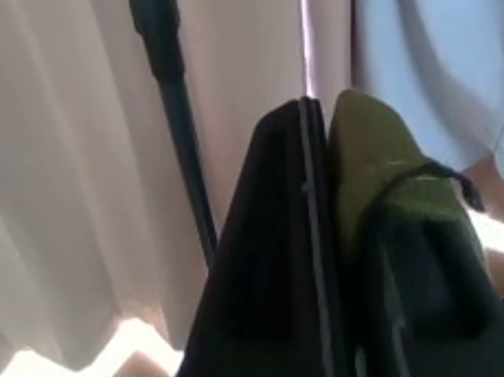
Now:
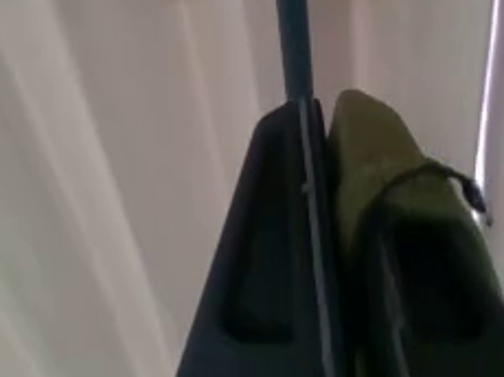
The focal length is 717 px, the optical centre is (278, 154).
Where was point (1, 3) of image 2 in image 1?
out of view
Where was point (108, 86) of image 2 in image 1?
out of view
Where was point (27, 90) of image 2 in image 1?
out of view
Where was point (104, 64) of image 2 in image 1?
out of view
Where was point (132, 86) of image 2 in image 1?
out of view
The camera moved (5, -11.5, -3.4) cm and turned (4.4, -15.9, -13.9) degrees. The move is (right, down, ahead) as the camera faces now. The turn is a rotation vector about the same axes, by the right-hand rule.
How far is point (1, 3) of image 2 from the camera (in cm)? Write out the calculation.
In image 1: out of view, so can't triangulate
Depth by eye: about 56.1 cm
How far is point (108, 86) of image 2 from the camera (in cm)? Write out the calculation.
In image 1: out of view, so can't triangulate
Depth by eye: about 61.6 cm
